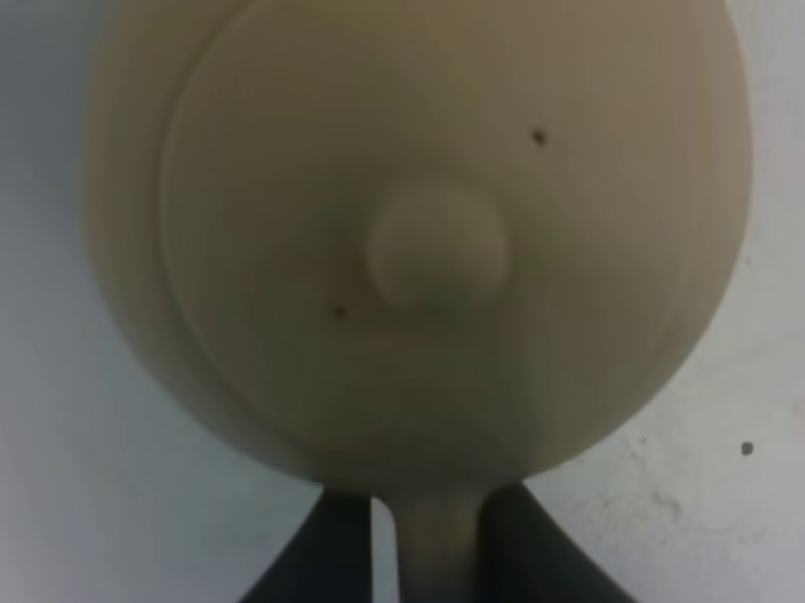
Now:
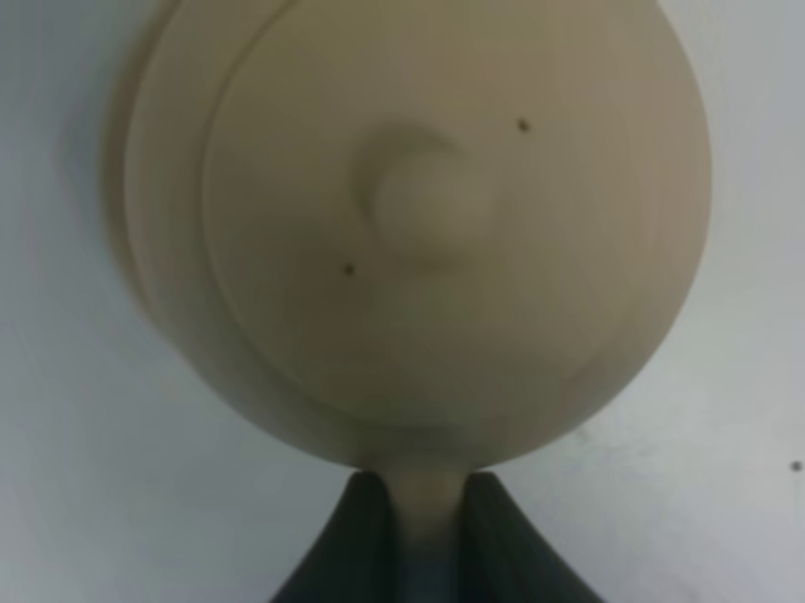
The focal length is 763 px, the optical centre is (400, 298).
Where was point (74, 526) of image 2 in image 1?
[18, 537]
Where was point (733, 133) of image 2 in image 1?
out of view
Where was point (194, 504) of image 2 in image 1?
[169, 531]
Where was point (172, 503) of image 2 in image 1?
[143, 526]
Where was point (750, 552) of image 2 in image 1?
out of view
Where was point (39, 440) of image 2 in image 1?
out of view
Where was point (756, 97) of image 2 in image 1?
out of view
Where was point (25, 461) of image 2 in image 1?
out of view
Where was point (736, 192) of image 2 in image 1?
out of view
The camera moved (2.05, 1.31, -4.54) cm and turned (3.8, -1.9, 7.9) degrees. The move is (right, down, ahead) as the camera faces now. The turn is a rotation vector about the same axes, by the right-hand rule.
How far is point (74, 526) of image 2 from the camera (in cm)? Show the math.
Match in image 1: (18, 537)
Lens distortion: small
With the camera's turn undone = (18, 537) rotated by (-3.8, 1.9, -7.9) degrees = (80, 639)
Parallax in y = 639 - 526 = 113 px
Pixels from centre = 639 - 298 = 341 px
Depth = (focal length * move down - pixels from centre * move ahead) / parallax = (763 * 1.31 - 341 * (-4.54)) / 113 = (999.53 - (-1548.14)) / 113 = 2547.67 / 113 = 22.5 cm
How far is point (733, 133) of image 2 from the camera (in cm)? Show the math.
Match in image 1: out of view, so can't triangulate
Depth by eye ≈ 19.8 cm
